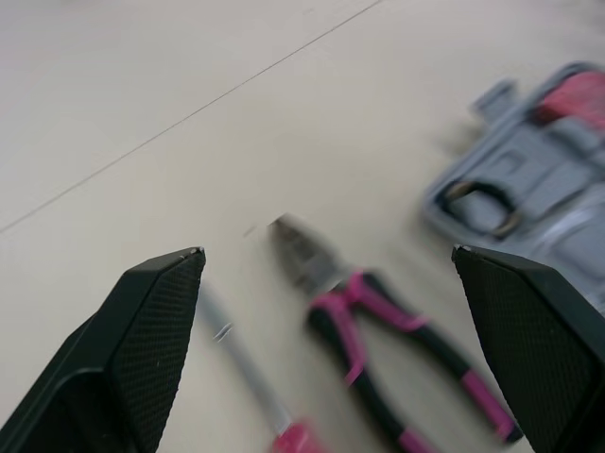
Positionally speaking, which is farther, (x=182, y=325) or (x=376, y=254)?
(x=376, y=254)

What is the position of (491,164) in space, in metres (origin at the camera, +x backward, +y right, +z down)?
(-0.234, 0.125, -0.041)

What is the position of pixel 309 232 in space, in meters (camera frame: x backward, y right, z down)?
(-0.229, 0.008, 0.003)

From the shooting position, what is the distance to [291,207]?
24.1cm

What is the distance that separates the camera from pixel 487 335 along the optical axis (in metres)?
0.085

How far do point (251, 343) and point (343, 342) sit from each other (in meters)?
0.047

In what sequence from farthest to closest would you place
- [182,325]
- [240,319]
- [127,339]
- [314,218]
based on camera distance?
[314,218]
[240,319]
[182,325]
[127,339]

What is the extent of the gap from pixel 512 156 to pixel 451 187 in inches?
1.86

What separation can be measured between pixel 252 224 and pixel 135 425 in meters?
0.177

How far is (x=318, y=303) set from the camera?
0.199 meters

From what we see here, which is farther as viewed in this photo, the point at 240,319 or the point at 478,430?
the point at 240,319

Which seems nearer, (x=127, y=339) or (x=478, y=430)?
(x=127, y=339)

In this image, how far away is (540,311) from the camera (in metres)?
0.066

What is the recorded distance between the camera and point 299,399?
17.5cm

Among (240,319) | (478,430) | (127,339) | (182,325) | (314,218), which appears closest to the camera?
(127,339)

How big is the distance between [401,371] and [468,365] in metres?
0.031

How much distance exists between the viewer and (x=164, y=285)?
7.6 cm

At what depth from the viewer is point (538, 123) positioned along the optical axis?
250 millimetres

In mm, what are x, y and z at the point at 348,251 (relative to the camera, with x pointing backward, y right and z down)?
(-218, 31, 14)

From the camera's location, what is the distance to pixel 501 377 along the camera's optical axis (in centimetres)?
7.9

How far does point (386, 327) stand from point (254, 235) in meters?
0.095

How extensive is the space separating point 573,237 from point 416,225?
8.7 centimetres

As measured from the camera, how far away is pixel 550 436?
65 mm
